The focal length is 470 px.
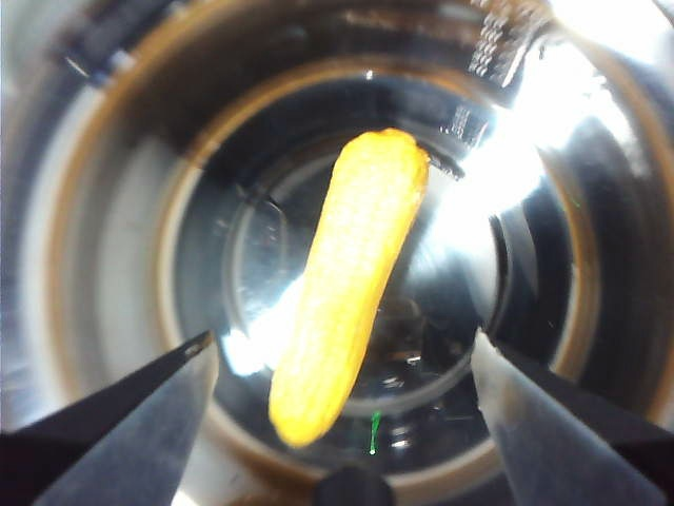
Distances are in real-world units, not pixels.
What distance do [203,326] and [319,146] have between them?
4.35 inches

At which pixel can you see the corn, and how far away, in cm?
[353,278], 17.9 cm

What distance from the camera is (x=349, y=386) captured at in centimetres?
18.1

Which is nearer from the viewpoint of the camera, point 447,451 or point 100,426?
point 100,426

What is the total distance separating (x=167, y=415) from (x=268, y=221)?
0.532 ft

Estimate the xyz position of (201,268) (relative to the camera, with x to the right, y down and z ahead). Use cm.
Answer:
(-7.4, 0.9, 24.4)

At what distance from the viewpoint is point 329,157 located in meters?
0.26

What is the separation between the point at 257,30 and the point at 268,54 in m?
0.01

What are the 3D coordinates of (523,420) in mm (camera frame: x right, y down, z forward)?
(39, 37, 104)

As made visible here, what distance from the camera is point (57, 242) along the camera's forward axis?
17.7 cm

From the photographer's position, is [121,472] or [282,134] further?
[282,134]

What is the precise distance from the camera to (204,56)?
188mm

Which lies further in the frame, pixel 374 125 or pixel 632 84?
pixel 374 125

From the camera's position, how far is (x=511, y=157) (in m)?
0.22

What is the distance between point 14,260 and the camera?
163 millimetres

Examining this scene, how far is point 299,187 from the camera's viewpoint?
25.3cm

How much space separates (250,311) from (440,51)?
156 millimetres

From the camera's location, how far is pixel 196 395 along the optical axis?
0.12 m
